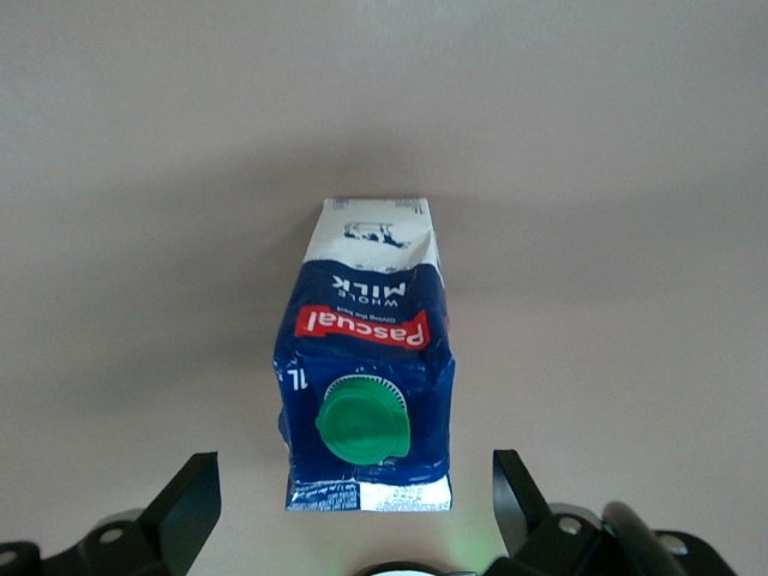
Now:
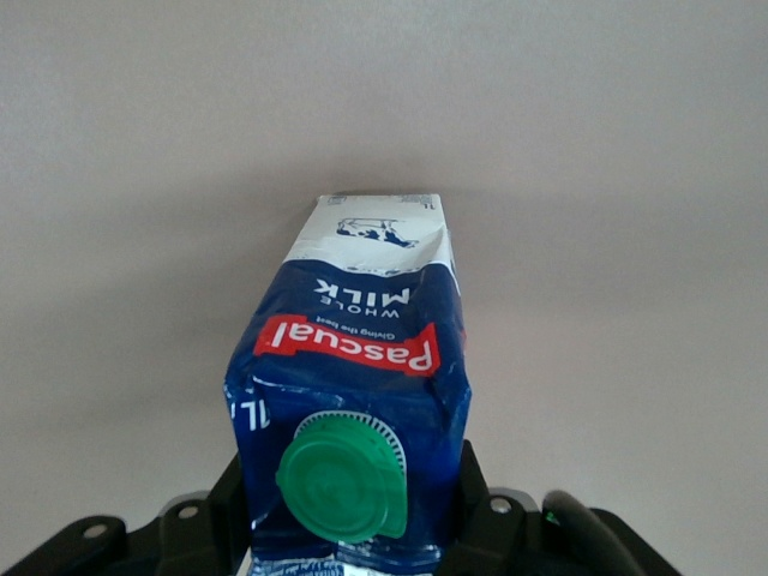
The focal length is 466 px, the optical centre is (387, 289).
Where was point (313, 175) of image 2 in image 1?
[319, 181]
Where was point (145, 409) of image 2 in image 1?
[168, 384]
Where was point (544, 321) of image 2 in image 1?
[520, 308]
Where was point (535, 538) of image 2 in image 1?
on the gripper
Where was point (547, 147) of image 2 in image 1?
[524, 158]
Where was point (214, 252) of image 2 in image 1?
[230, 247]
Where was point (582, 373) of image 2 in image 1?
[554, 355]
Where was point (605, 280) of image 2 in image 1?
[574, 273]
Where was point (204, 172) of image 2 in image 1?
[223, 177]
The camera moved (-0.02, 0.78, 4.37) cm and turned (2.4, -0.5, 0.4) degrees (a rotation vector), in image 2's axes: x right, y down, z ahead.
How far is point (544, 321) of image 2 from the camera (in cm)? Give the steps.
In image 1: (520, 308)
Lens distortion: small
Without the rotation = (520, 308) rotated by (-2.4, 0.5, -0.4) degrees = (525, 327)
Parallax in x = 525 - 544 = -19 px
Pixels from centre = 525 - 387 = 138 px
Depth = (focal length × move right - pixels from centre × move ahead) / parallax = (466 × (-0.02) - 138 × 4.37) / (-19) = (-9.32 - 603.06) / (-19) = -612.38 / (-19) = 32.2 cm
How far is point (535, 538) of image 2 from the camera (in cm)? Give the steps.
In image 1: it moves with the camera, so can't triangulate
Depth by eye ≈ 10.6 cm
